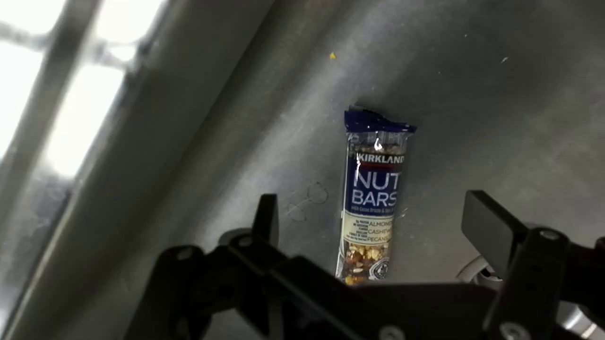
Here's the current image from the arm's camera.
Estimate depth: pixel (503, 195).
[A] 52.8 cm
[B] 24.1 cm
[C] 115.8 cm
B
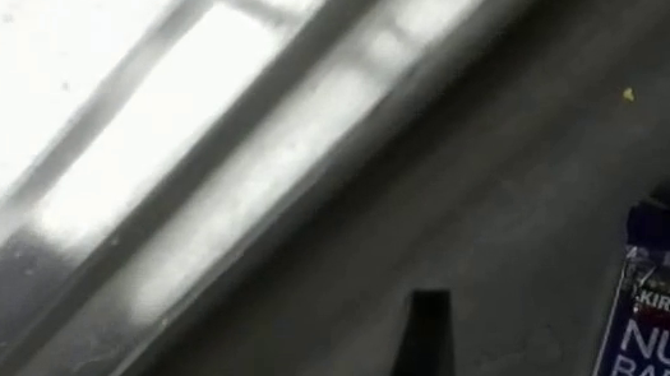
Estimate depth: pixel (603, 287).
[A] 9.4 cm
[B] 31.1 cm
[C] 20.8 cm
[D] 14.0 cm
B
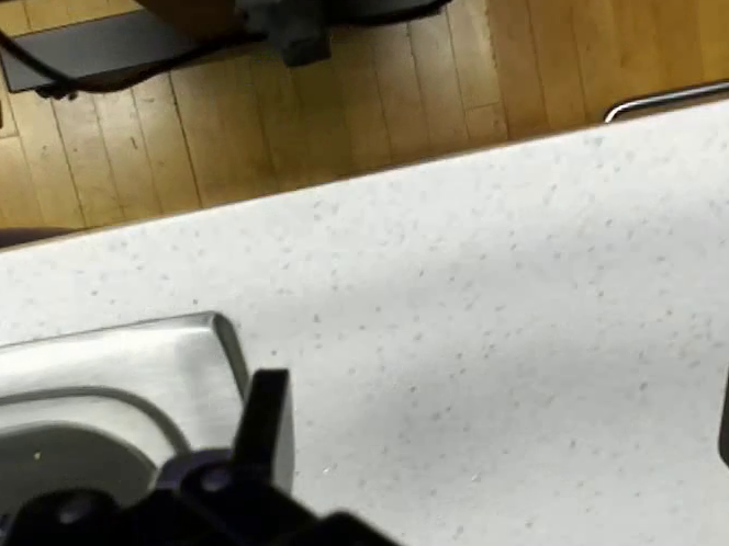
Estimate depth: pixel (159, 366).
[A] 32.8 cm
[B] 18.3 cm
A
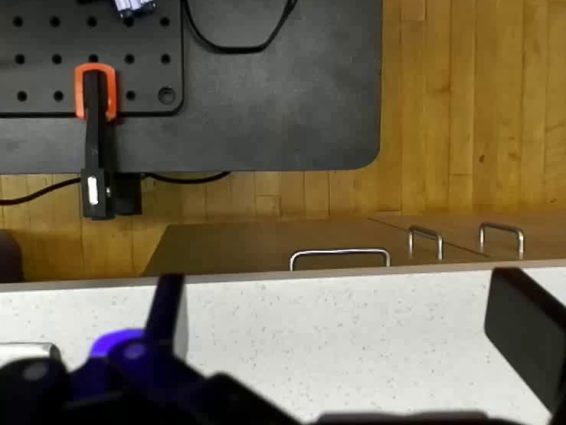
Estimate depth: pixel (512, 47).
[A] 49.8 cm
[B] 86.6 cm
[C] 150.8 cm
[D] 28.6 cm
C
